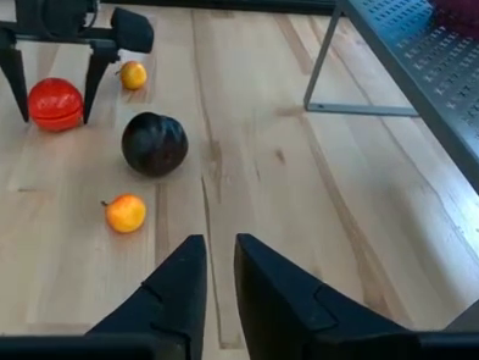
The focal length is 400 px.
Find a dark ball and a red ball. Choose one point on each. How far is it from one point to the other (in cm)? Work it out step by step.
Dark ball: at (152, 136), depth ≈ 34.2 cm
Red ball: at (55, 103), depth ≈ 38.4 cm
Offset across the image ≈ 10.6 cm
Depth offset = 38.4 − 34.2 = 4.2 cm
Total distance = √(offset across the image² + depth offset²) = √(10.6² + 4.2²) = 11.4 cm
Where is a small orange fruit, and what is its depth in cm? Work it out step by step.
Pixel: (126, 210)
Edge pixels: (108, 220), (144, 206)
Size in the image = √((144 − 108)² + (220 − 206)²) = 39 px
Real size ≈ 3.1 cm
Distance from the camera = focal length × real size ÷ size in the image = 400 × 3.1 ÷ 39 = 31.8 cm
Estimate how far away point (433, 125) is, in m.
0.246
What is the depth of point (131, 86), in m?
0.474
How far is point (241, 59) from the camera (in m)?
0.560
